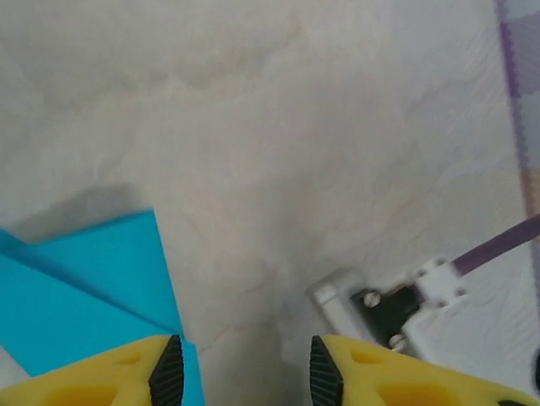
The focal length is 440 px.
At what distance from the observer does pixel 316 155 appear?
261mm

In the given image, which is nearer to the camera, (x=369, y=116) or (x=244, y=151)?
(x=244, y=151)

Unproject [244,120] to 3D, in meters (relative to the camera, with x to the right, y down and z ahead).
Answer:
(-0.013, -0.042, 0.224)

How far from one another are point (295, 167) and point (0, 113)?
0.149m

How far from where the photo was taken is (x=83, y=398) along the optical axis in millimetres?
70

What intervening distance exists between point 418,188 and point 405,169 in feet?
0.074

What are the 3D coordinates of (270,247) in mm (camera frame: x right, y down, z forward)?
(0, 23, 233)

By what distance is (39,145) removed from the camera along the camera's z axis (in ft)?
0.515

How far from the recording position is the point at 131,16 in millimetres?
184

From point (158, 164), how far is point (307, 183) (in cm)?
9.5

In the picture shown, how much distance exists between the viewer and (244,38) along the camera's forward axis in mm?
227

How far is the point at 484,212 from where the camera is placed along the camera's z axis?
16.29 inches

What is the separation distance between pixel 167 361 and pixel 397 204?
10.34 inches

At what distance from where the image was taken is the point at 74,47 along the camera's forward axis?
166mm

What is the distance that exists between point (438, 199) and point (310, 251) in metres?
0.154

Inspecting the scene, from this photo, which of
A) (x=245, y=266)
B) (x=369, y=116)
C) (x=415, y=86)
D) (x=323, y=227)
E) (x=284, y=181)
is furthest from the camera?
(x=415, y=86)

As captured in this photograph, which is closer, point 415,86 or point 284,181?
point 284,181

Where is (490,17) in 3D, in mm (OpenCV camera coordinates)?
(222, -188, 450)

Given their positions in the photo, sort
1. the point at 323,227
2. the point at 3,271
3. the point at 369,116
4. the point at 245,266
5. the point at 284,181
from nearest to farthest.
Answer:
1. the point at 3,271
2. the point at 245,266
3. the point at 284,181
4. the point at 323,227
5. the point at 369,116

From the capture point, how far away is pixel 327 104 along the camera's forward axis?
270mm

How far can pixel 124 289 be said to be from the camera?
16.9cm

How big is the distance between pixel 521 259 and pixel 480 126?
0.506 ft

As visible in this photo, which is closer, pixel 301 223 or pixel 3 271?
pixel 3 271
